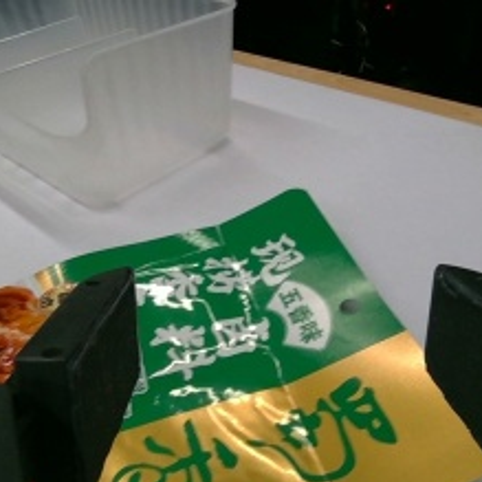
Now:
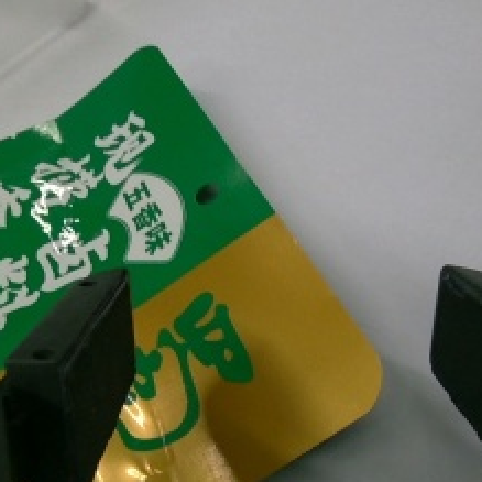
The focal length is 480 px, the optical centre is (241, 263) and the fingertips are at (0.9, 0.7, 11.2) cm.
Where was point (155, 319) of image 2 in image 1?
[313, 390]
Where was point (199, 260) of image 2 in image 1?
[347, 354]
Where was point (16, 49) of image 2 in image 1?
[173, 162]
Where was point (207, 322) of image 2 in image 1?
[358, 398]
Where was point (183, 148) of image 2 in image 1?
[327, 269]
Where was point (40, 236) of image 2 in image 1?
[213, 314]
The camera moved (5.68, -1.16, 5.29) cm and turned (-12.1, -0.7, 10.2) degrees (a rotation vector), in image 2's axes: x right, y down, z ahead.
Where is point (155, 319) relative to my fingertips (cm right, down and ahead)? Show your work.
In image 1: (313, 390)
Lens distortion: small
With the camera's turn undone = (313, 390) rotated by (12.1, 0.7, -10.2) degrees = (329, 272)
Parallax in x = 329 − 155 = 174 px
Pixels from centre = 329 − 241 = 88 px
Depth = (focal length × move right − pixels from centre × move ahead) / parallax = (480 × 5.68 − 88 × 5.29) / 174 = (2726.4 − 465.52) / 174 = 2260.88 / 174 = 13.0 cm
Right of the camera = (x − centre x) × depth / focal length = (155 − 241) × 13.0 / 480 = -2.3 cm
Down from the camera = (y − centre y) × depth / focal length = (319 − 263) × 13.0 / 480 = 1.5 cm
Offset = (right, down, depth) − fingertips = (-2.3, 1.5, 13.0) − (0.9, 0.7, 11.2) = (-3.2, 0.8, 1.8) cm
Would the fingertips close on that exact spot? maybe
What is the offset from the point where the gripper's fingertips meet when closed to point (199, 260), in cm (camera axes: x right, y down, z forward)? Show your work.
In image 1: (347, 354)
Lens distortion: small
With the camera's turn undone = (347, 354) rotated by (12.1, 0.7, -10.2) degrees = (357, 232)
Parallax in x = 357 − 199 = 158 px
Pixels from centre = 357 − 241 = 116 px
Depth = (focal length × move right − pixels from centre × move ahead) / parallax = (480 × 5.68 − 116 × 5.29) / 158 = (2726.4 − 613.64) / 158 = 2112.76 / 158 = 13.4 cm
Right of the camera = (x − centre x) × depth / focal length = (199 − 241) × 13.4 / 480 = -1.2 cm
Down from the camera = (y − centre y) × depth / focal length = (260 − 263) × 13.4 / 480 = -0.1 cm
Offset = (right, down, depth) − fingertips = (-1.2, -0.1, 13.4) − (0.9, 0.7, 11.2) = (-2.1, -0.8, 2.2) cm
Would the fingertips close on that exact spot? no
